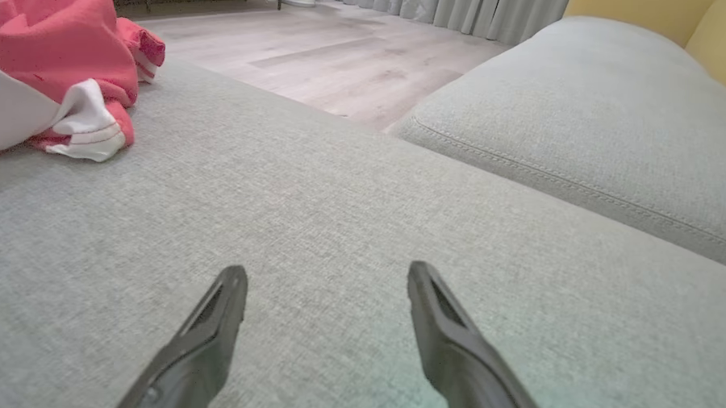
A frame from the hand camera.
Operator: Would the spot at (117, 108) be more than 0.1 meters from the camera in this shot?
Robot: Yes
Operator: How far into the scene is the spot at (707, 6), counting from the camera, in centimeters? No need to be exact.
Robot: 210 centimeters
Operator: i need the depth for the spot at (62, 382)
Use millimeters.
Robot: 95 millimeters
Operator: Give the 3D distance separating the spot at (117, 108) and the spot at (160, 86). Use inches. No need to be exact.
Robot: 4 inches
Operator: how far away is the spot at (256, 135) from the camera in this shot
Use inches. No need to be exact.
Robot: 10 inches
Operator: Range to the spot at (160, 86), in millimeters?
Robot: 292 millimeters
